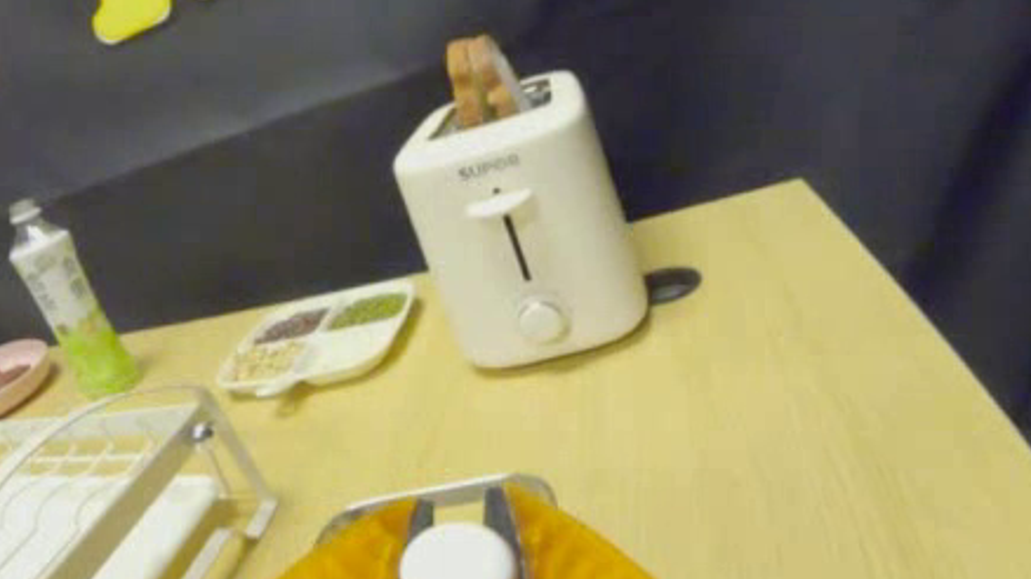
The white toaster lies at roughly 15.7 inches from the camera.
The white toaster is roughly 4.6 inches across.
